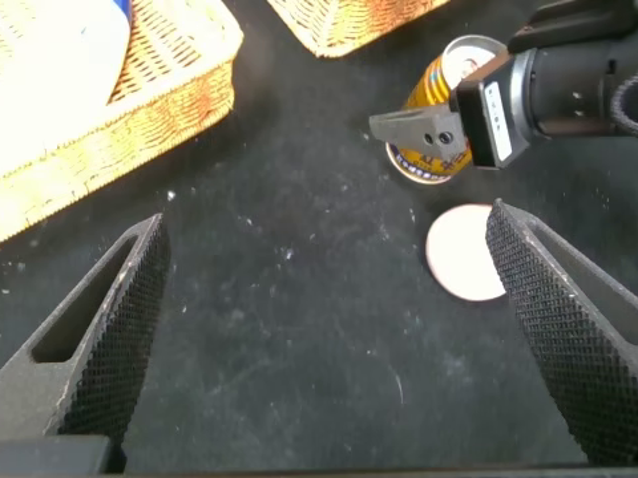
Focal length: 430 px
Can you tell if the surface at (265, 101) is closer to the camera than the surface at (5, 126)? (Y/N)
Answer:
N
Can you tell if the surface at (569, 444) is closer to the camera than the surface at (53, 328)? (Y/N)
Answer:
N
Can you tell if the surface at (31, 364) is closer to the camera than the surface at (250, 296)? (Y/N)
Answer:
Y
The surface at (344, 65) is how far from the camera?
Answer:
0.366 meters
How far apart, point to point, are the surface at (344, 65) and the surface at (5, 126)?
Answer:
0.256 meters
